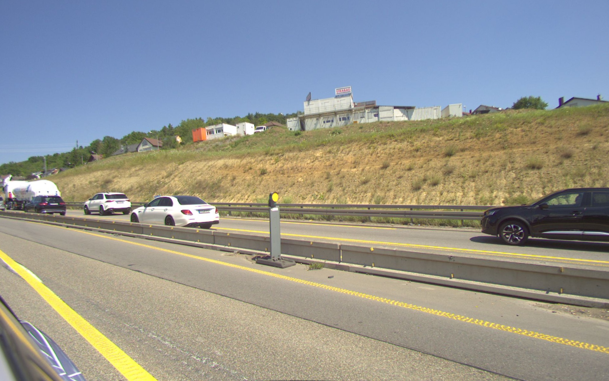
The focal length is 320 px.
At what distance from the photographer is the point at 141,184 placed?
43154mm

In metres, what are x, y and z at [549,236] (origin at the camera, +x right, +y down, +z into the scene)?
(6.50, 1.18, 8.25)

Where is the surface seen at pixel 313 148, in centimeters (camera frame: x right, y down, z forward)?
(130, -375, 3014)

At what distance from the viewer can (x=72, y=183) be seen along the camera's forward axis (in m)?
63.5

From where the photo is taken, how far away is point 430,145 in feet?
74.0

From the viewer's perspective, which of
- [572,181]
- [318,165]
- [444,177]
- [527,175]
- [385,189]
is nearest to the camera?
[572,181]

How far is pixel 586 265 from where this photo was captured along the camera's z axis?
6274mm

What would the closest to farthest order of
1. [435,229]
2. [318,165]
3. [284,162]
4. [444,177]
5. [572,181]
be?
[435,229] < [572,181] < [444,177] < [318,165] < [284,162]

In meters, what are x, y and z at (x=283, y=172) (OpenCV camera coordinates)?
(-1.43, -1.44, 28.20)

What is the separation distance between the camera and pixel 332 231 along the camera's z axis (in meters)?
12.8

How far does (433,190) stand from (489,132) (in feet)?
22.5

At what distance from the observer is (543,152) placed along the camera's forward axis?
56.4ft

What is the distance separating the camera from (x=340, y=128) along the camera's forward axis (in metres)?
48.6

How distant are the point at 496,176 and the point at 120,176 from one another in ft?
176

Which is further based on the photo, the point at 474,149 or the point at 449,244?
the point at 474,149

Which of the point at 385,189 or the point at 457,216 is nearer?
the point at 457,216

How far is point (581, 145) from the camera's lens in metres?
16.6

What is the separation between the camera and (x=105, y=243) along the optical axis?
1011cm

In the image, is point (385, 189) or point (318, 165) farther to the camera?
point (318, 165)

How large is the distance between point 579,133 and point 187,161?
41.5 meters

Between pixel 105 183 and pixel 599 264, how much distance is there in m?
58.1

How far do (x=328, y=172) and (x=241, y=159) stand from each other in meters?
14.1

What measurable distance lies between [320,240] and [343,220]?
570 centimetres
